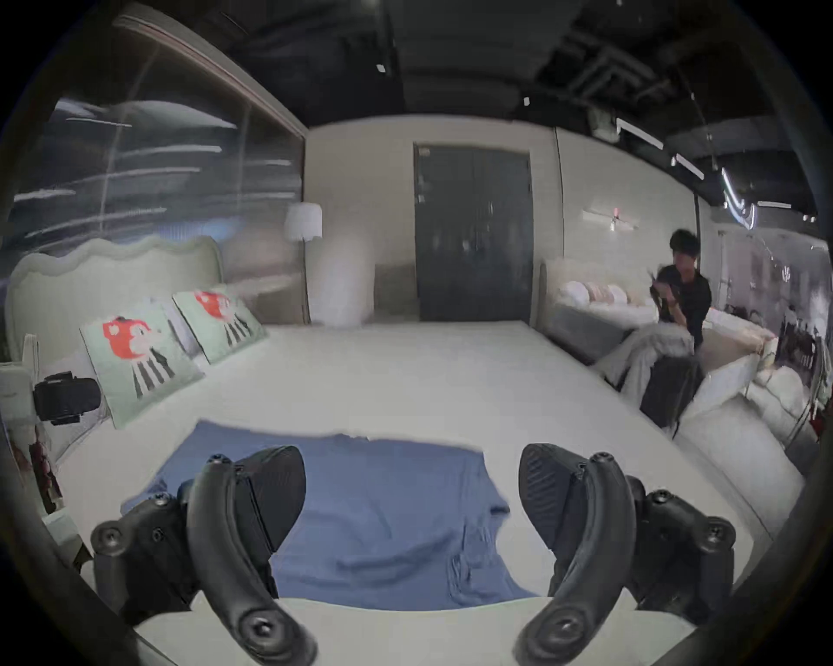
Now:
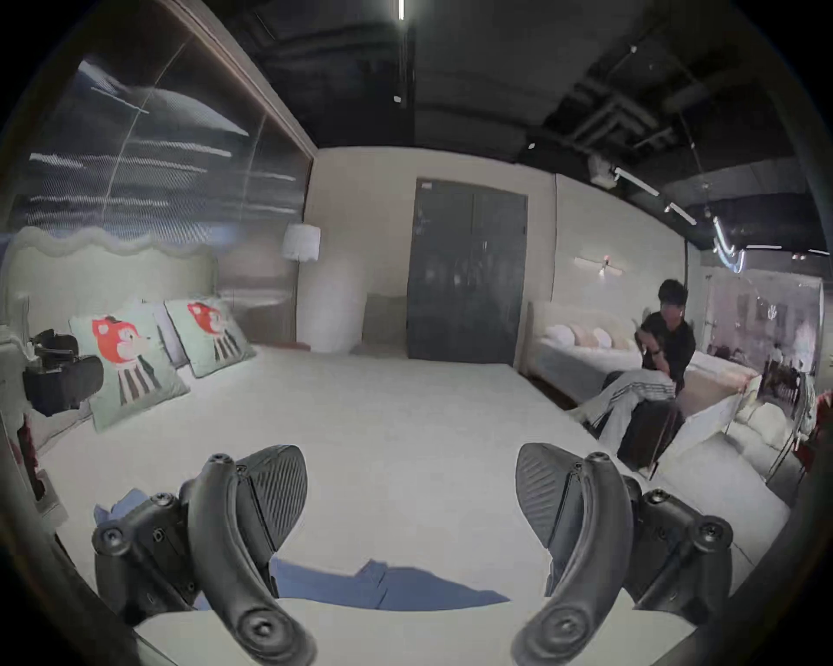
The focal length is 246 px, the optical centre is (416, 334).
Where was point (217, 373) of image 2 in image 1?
[231, 356]
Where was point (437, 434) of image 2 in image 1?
[450, 391]
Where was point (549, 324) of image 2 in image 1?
[563, 281]
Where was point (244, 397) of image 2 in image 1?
[258, 374]
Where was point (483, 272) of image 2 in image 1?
[491, 233]
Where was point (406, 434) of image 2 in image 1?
[418, 393]
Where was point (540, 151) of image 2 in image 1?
[537, 107]
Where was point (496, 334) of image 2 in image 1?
[510, 294]
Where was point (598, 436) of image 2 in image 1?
[618, 392]
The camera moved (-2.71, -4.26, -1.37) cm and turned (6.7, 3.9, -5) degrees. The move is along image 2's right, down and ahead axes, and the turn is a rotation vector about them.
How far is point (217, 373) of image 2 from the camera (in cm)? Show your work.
Same point in image 1: (231, 356)
Lens distortion: too large to triangulate
Estimated depth ≈ 84.4 cm
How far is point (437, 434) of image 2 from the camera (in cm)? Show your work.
Same point in image 1: (450, 391)
Lens distortion: small
Without the rotation = (450, 391) rotated by (-6.7, -3.9, 5) degrees = (427, 424)
Parallax in x = 427 - 437 = -10 px
Pixels from centre = 427 - 416 = 11 px
Depth = (focal length * move right - pixels from centre * move ahead) / parallax = (246 * (-2.71) - 11 * (-1.37)) / (-10) = (-666.66 - (-15.07)) / (-10) = -651.59 / (-10) = 65.2 cm
